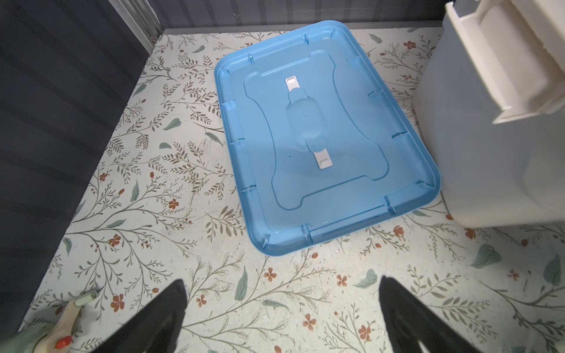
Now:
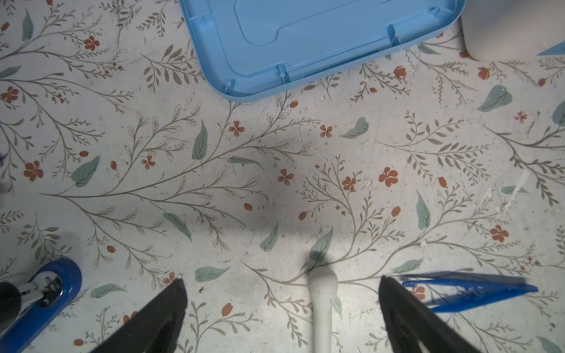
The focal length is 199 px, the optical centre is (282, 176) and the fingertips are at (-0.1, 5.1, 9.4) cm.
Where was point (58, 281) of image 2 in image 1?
out of view
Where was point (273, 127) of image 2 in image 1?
[299, 274]
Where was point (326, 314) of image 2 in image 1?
out of view
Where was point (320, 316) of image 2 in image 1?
out of view
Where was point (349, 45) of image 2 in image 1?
[355, 211]
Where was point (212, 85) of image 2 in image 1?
[253, 238]
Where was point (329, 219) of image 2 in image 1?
out of view
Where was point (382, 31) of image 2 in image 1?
[380, 200]
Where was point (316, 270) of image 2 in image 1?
out of view
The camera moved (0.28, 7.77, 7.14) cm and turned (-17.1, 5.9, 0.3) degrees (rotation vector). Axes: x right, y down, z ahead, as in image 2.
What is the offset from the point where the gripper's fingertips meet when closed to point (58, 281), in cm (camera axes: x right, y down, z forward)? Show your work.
Match in image 1: out of view, so can't triangulate
Depth ~ 16.9 cm
Right of the camera ~ -19.2 cm
Down from the camera ~ 8.3 cm
From the fingertips = (right, down, depth) - fingertips = (-19.2, 8.3, 16.9) - (-0.1, 5.1, 9.4) = (-19.1, 3.2, 7.5) cm
Is that point where the fingertips would close? no
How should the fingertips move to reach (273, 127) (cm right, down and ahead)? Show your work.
Match in image 1: (299, 274)
Lens distortion: small, but non-square pixels can throw off triangulation
Depth ~ 18.5 cm
Right of the camera ~ -0.9 cm
Down from the camera ~ -4.3 cm
From the fingertips = (right, down, depth) - fingertips = (-0.9, -4.3, 18.5) - (-0.1, 5.1, 9.4) = (-0.8, -9.4, 9.1) cm
Is that point where the fingertips would close? no
